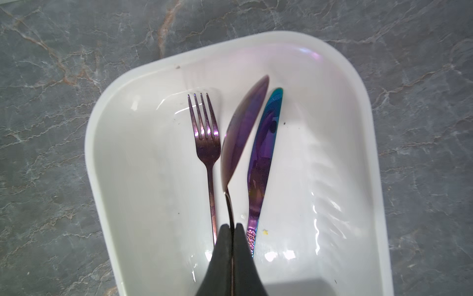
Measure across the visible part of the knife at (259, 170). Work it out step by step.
True size ≈ 1.9 cm
Edges: (248, 169), (268, 172)
Apparent size = √((268 - 248)² + (172 - 169)²) = 20 px
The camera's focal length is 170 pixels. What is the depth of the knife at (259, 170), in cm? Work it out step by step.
Distance from the camera = focal length · true size / apparent size = 170 · 1.9 / 20 = 16.1 cm
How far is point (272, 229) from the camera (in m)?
0.161
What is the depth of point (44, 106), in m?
0.172
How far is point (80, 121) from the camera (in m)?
0.170
